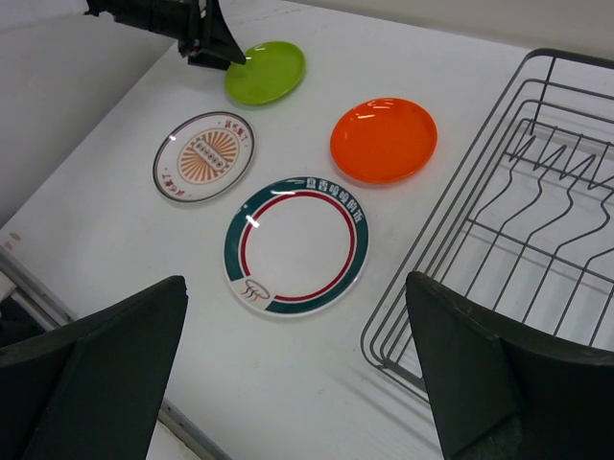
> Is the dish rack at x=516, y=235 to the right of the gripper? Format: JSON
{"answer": true}
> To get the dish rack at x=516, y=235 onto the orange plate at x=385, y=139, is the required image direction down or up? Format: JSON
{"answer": "up"}
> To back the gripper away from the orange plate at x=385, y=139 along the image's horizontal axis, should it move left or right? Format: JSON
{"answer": "left"}
